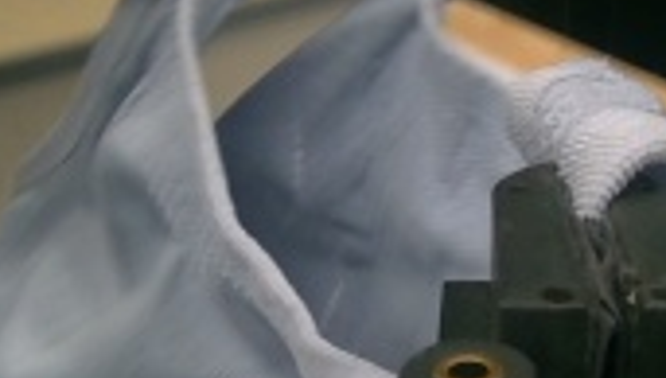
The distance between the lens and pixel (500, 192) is 0.101 m.
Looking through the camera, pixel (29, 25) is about 0.575 m away.
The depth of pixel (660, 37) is 1.585 m.
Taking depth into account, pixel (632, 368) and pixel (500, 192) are 0.032 m apart.
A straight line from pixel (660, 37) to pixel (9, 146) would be 1.440 m long.
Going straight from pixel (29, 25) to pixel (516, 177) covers 0.521 m.
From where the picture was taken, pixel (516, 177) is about 0.109 m away.
